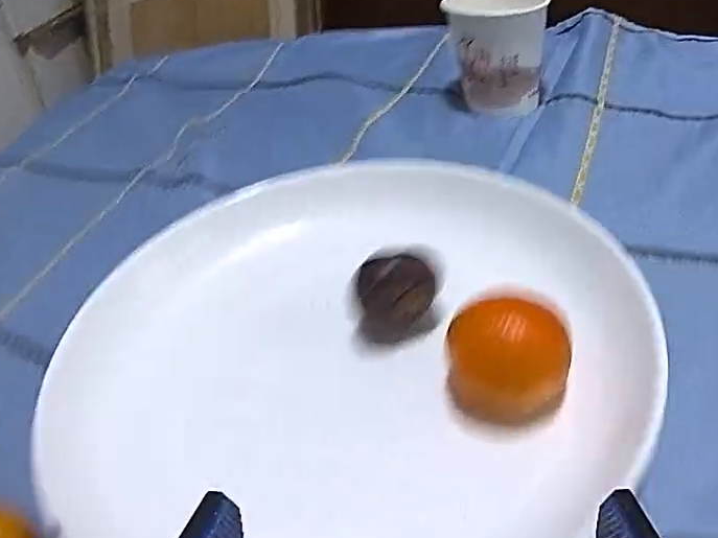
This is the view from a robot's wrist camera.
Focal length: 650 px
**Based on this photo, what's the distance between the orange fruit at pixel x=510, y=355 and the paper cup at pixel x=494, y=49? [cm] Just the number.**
26.0

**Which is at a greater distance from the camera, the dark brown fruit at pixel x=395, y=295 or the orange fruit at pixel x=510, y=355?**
dark brown fruit

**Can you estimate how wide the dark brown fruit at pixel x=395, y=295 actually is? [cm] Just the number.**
3.5

